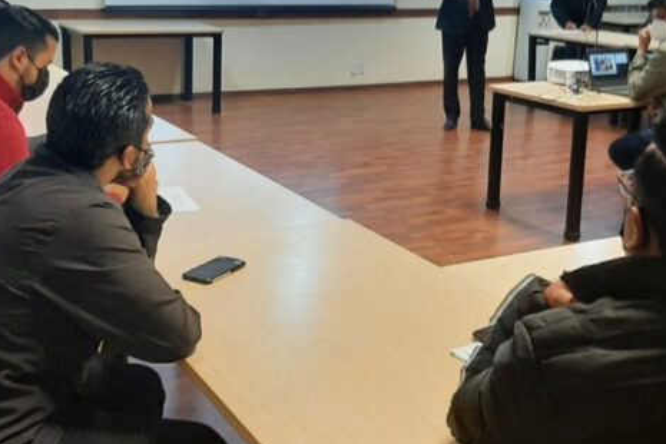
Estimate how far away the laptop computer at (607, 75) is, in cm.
485.2
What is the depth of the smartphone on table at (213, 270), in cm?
191.0
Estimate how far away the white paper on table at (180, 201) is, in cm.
246.7
